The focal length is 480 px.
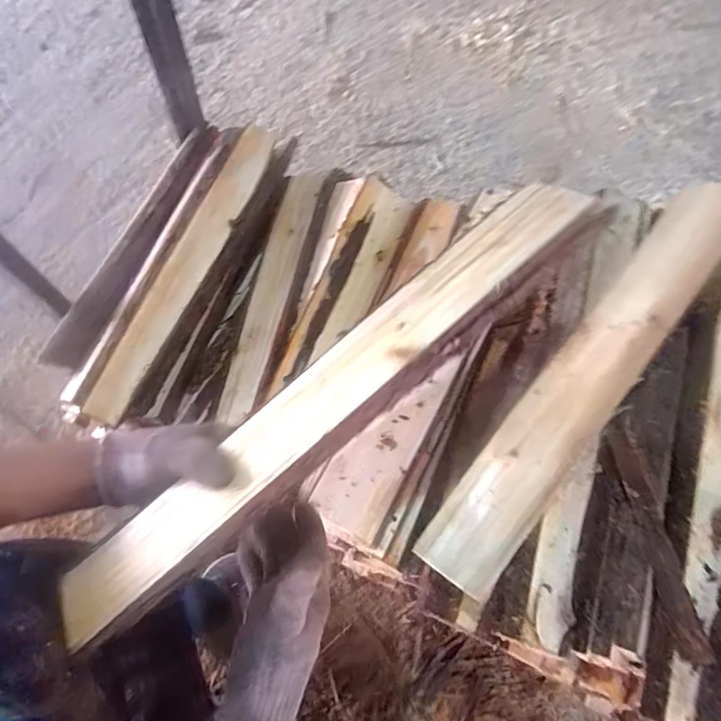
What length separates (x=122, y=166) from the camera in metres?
1.72

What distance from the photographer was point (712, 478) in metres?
0.44

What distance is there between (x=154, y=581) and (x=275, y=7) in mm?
2269

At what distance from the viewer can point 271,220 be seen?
2.472 feet

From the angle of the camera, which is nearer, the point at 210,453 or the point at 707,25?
the point at 210,453

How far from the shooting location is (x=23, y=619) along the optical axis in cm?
27.6

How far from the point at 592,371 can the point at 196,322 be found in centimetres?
48.7

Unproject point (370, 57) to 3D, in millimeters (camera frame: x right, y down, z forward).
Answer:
(19, -1117, 1959)

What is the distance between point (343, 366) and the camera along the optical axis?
37.4 cm

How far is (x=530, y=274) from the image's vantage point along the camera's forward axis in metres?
0.37

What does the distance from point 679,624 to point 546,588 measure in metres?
0.10

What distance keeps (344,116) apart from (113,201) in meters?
0.88

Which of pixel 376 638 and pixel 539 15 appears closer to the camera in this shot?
pixel 376 638

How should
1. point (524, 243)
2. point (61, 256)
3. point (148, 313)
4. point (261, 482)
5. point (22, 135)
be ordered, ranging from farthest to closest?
1. point (22, 135)
2. point (61, 256)
3. point (148, 313)
4. point (524, 243)
5. point (261, 482)

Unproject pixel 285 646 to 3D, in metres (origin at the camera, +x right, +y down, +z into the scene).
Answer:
(-0.055, 0.207, 0.316)

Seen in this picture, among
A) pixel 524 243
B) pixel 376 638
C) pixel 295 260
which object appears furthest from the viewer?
pixel 376 638

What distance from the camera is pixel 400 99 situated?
189.5cm

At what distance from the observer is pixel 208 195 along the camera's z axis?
0.71 m

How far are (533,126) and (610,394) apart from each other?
172.2 cm

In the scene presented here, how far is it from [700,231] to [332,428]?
42.7 cm

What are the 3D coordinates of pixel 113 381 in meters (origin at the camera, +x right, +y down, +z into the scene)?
(-0.316, 0.030, 0.581)

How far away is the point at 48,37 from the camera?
1.87 meters

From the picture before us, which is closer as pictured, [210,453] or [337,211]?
[210,453]
